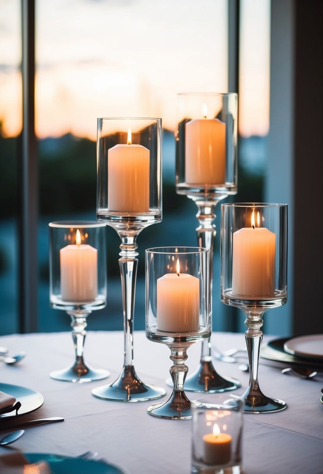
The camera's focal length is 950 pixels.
Prompt: The lit candle seen at column 128, row 177 — how wide is it in reality?
Response: Looks like 0.2ft.

Prompt: How wide is the clear glass cylinder seen at column 129, row 171, for grasping purposes?
Response: 0.3ft or so.

Prompt: Tell me how wide the short glass candle holder seen at column 177, row 313 is.
Response: About 0.3ft, judging by the image.

Prompt: What is the true length of the tall glass candle holder seen at column 208, row 190, not its size in pixels?
Response: I'd guess 1.7ft.

Prompt: What is the length of the clear glass cylinder seen at column 129, row 171 at its widest or tallest, whichever is longer?
Response: It's about 0.6ft long.

Prompt: Longest side of the lit candle seen at column 128, row 177 — how long?
Response: Maybe 0.4ft.

